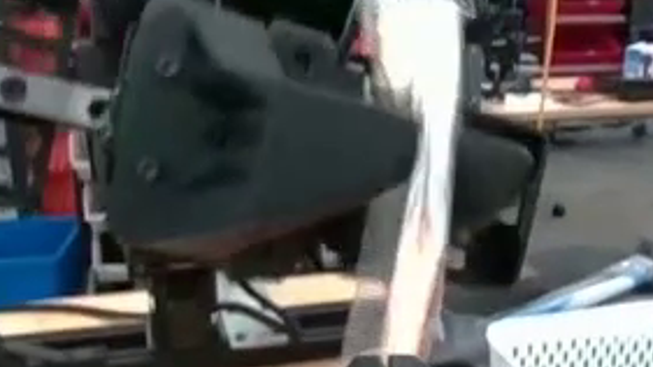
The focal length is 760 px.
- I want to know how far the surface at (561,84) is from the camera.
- Looks like 264.2 centimetres.
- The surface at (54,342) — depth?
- The camera is 59.6 centimetres from the surface at (54,342).
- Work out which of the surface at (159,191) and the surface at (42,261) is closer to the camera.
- That would be the surface at (159,191).
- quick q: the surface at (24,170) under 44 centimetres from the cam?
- yes
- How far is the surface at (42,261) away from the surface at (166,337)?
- I get 158.9 centimetres.
